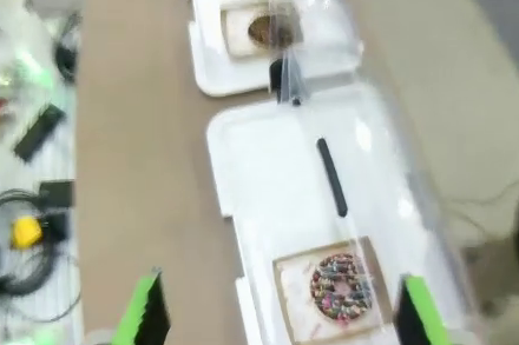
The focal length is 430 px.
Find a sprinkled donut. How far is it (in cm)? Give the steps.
Position in the image: (341, 289)
Edges: (327, 256), (351, 320)
Span in pixels = √((351 - 327)² + (320 - 256)²) = 68 px
Real span ≈ 9.6 cm
Depth = focal length · real span / span in pixels = 430 · 9.6 / 68 = 60.7 cm
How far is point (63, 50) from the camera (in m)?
0.98
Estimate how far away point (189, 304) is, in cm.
61.3
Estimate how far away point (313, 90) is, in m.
0.71
